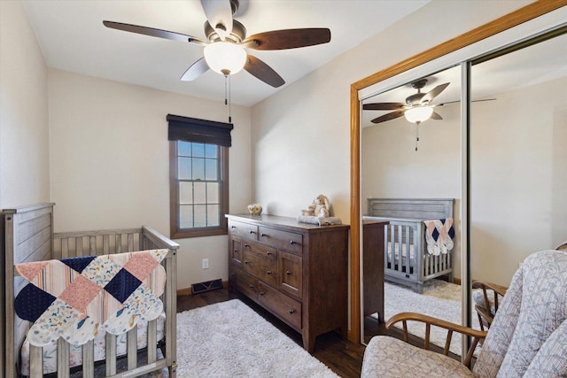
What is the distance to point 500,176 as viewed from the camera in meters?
1.59

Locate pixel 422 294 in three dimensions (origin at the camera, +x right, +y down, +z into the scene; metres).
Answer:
(1.00, 0.76, 1.99)

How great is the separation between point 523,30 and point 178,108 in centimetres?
326

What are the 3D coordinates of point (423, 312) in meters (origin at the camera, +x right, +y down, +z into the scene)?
(0.97, 0.86, 1.93)

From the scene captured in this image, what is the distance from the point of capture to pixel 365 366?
1.25 metres

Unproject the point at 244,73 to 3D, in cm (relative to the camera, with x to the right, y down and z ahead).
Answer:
(-41, -121, 288)

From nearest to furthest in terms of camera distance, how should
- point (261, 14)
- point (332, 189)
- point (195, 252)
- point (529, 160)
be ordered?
1. point (529, 160)
2. point (261, 14)
3. point (332, 189)
4. point (195, 252)

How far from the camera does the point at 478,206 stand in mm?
1646

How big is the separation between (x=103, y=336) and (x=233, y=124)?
287cm

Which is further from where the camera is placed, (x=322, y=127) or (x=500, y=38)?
(x=322, y=127)

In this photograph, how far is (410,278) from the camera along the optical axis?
2.09 meters

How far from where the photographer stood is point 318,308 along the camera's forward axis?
219cm

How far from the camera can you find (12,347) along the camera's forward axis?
1.39m

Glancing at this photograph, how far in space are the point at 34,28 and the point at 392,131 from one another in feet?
9.23

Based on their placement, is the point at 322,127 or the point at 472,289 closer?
the point at 472,289

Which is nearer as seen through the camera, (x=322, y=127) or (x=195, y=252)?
(x=322, y=127)

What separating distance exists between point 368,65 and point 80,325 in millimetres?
2567

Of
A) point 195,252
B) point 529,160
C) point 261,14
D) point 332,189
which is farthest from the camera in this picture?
point 195,252

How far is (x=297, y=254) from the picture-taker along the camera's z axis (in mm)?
2254

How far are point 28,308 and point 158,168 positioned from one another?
7.08ft

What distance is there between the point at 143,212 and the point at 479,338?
10.6 ft

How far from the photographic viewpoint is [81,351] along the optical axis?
1.55 m

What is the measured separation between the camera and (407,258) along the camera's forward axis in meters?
2.11
